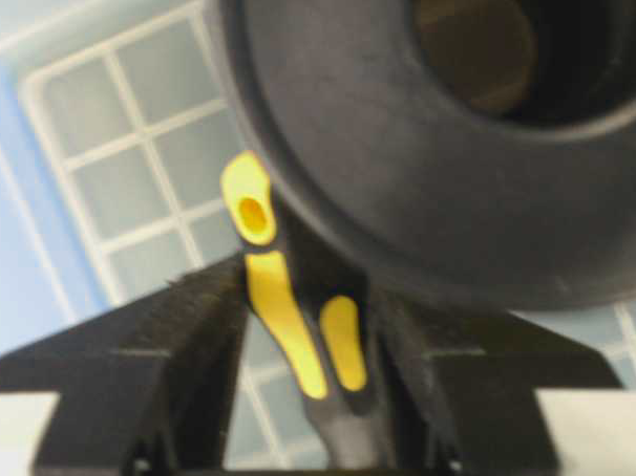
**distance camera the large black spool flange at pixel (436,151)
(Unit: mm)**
82 mm.

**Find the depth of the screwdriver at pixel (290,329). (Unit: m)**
0.136 m.

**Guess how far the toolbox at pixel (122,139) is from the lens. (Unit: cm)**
18.2 cm.

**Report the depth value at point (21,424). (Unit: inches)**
3.1 in.

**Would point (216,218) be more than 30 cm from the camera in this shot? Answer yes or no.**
No.

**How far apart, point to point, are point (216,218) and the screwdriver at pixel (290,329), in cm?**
5.6 cm.

